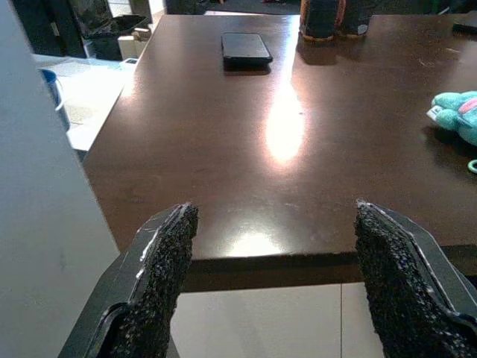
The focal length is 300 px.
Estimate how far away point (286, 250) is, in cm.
19.9
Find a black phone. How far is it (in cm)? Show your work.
Pixel: (244, 48)
Endpoints: (222, 48), (267, 48)
Size in pixels = 267 - 222 = 45 px
Real size ~ 7.0 cm
Distance from the camera = focal length * real size / size in pixels = 300 * 7.0 / 45 = 46.7 cm
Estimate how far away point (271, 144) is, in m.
0.295
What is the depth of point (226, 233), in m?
0.210
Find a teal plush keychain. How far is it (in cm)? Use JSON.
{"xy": [452, 111], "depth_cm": 31.2}
